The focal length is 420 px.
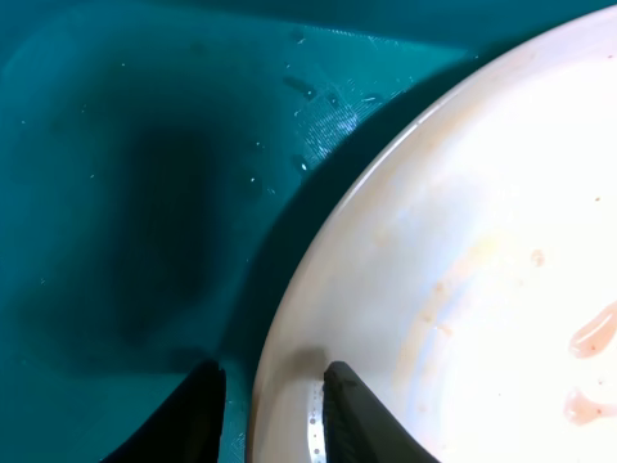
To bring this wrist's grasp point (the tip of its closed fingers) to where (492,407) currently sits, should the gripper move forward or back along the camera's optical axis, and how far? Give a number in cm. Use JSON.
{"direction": "forward", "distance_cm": 2.3}

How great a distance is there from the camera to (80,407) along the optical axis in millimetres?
100

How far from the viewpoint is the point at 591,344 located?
11.9 cm

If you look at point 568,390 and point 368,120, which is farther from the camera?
point 568,390

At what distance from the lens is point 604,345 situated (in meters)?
0.119

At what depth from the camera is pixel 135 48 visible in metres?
0.088

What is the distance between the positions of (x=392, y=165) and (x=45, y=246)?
3.26 inches

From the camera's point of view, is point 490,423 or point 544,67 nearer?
point 544,67

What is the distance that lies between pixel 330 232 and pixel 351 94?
32 mm

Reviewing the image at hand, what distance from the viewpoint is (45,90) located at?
0.087 metres

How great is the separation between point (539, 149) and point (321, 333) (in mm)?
68

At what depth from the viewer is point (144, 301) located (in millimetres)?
98

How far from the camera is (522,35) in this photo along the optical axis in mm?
98

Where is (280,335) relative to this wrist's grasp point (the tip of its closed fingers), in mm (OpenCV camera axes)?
(2, -9, 6)

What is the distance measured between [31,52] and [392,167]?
0.275 ft

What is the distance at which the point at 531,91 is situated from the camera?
0.325ft

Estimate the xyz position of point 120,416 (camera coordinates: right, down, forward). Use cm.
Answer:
(-4.8, 4.7, 10.2)

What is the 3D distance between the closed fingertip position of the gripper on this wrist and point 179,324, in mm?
26

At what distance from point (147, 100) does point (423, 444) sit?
4.43 inches

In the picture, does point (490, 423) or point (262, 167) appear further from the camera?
point (490, 423)

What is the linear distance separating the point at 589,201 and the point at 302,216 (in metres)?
0.072

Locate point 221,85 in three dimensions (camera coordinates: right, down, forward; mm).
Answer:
(-20, -33, 93)

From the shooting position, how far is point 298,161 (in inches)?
3.86

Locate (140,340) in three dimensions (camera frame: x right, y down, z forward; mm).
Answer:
(-41, 27, 99)

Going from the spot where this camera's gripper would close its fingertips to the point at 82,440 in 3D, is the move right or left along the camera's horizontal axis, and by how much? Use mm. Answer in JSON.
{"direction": "left", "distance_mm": 49}
